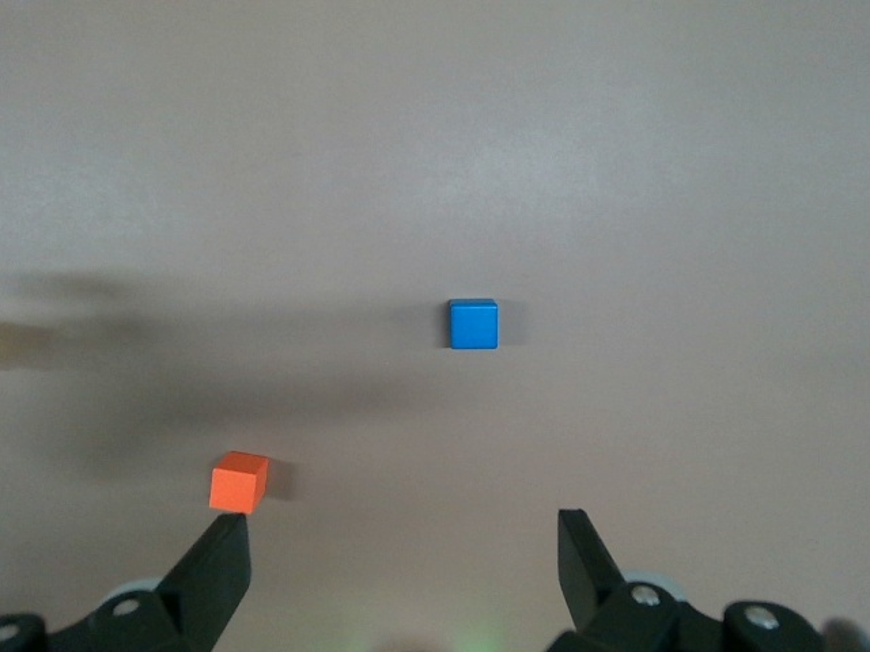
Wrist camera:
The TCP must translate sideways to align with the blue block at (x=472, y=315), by 2.0 in right.
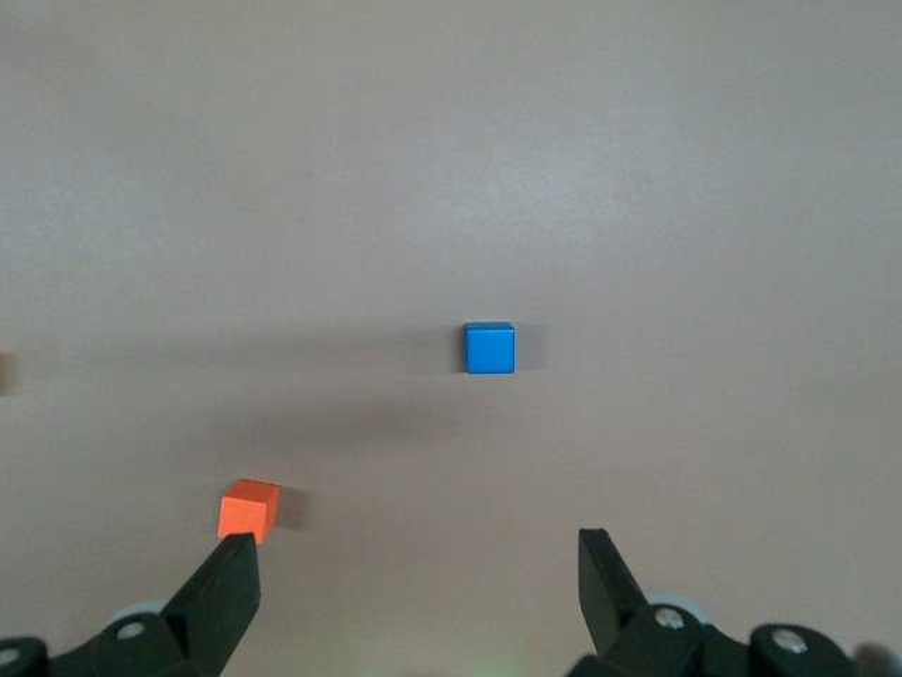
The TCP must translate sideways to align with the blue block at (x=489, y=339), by 2.0 in right.
